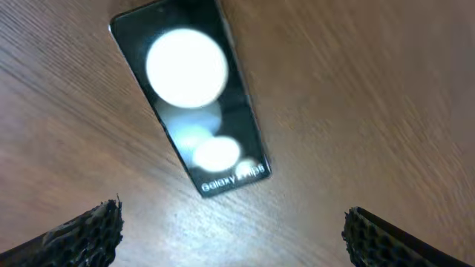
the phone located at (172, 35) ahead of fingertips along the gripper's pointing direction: 94mm
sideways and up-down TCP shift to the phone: left 41mm and up 61mm
